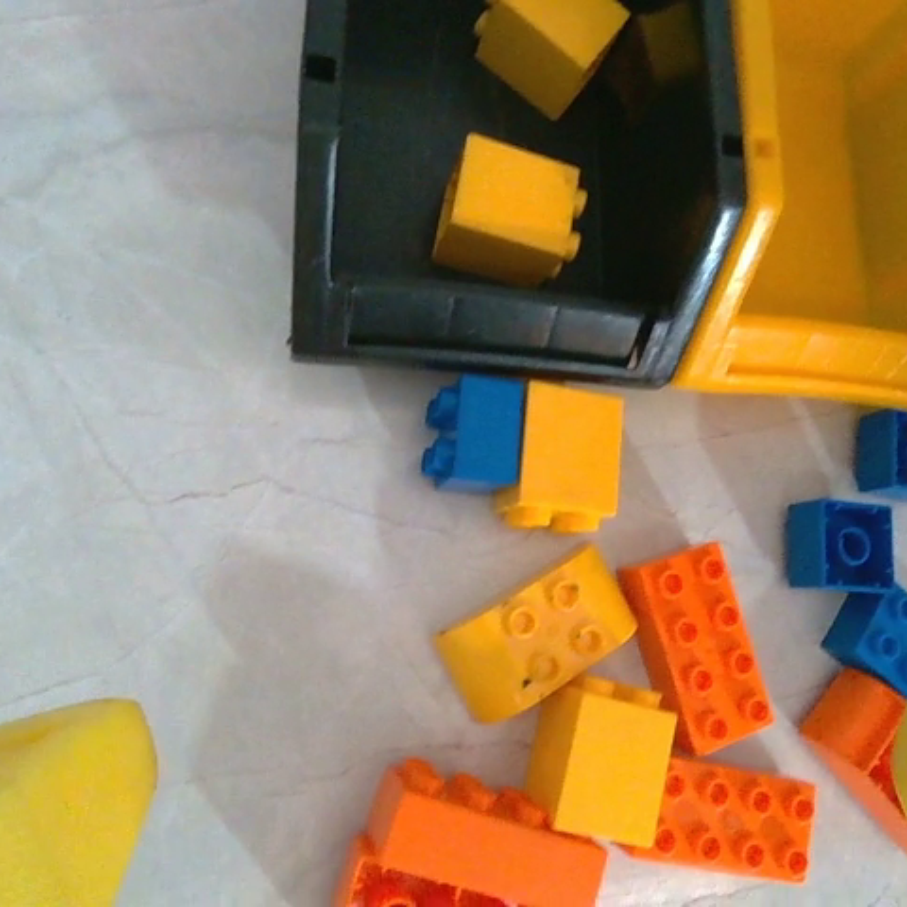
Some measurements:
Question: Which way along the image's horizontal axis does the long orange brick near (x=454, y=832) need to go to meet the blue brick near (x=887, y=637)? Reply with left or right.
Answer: Right

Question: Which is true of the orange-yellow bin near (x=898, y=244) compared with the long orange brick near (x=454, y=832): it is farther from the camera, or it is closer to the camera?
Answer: Farther

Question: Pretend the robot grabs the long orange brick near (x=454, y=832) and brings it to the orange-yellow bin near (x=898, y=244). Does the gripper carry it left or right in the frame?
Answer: Right

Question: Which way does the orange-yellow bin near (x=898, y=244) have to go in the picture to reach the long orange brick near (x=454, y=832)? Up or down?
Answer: Down

